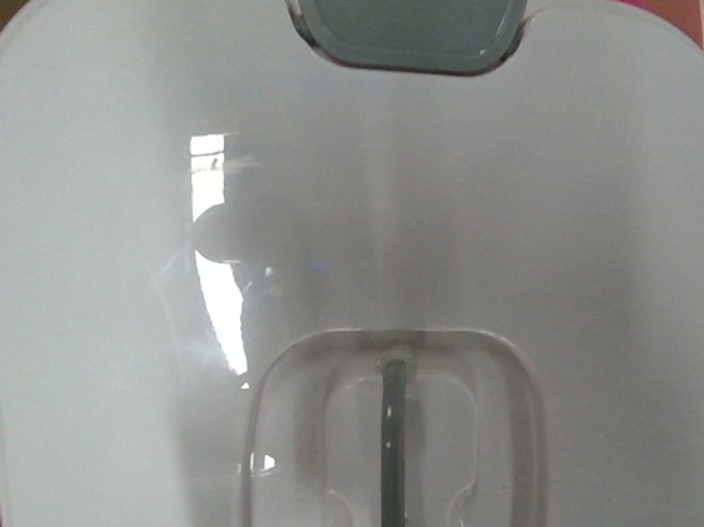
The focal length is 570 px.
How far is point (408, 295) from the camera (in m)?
0.188
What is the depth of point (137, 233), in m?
0.171
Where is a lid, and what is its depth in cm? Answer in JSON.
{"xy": [131, 286], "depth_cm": 17.4}
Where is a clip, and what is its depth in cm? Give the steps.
Pixel: (411, 27)
Edge pixels: (299, 33), (519, 33)
Apparent size = 519 - 299 = 220 px
Actual size ≈ 6.4 cm
Depth = focal length × actual size / apparent size = 570 × 6.4 / 220 = 16.6 cm
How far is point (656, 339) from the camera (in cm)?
20.1
